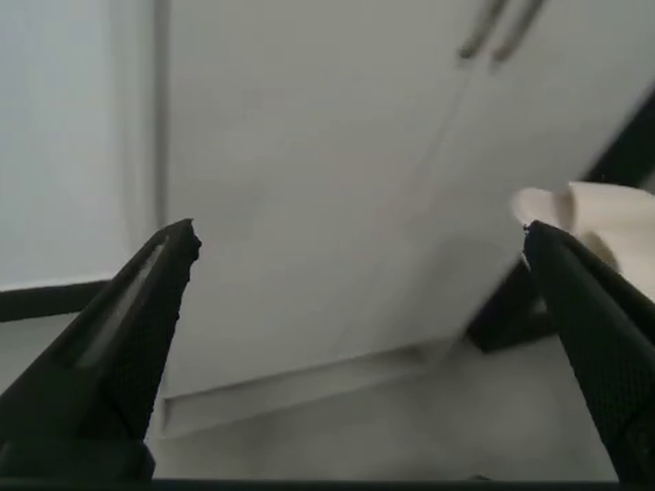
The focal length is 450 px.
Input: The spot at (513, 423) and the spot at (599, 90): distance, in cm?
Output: about 70.4cm
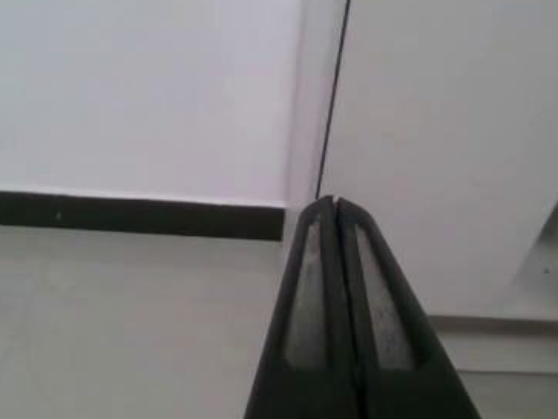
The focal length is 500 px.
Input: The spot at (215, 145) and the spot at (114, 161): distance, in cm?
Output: about 17.7cm
